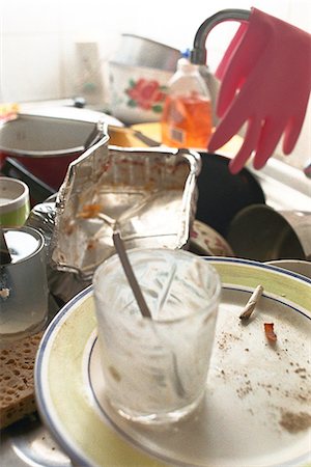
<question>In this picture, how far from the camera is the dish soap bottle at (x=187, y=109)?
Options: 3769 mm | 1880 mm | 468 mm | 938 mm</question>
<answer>1880 mm</answer>
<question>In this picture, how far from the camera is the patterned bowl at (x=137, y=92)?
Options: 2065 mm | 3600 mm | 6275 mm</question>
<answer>2065 mm</answer>
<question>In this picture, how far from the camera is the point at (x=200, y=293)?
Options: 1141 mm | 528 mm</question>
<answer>1141 mm</answer>
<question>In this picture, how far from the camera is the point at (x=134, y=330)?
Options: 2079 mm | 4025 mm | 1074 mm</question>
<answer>1074 mm</answer>
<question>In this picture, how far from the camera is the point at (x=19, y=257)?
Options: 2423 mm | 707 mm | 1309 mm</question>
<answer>1309 mm</answer>
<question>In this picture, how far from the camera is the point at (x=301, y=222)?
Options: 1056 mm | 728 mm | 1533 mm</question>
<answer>1533 mm</answer>
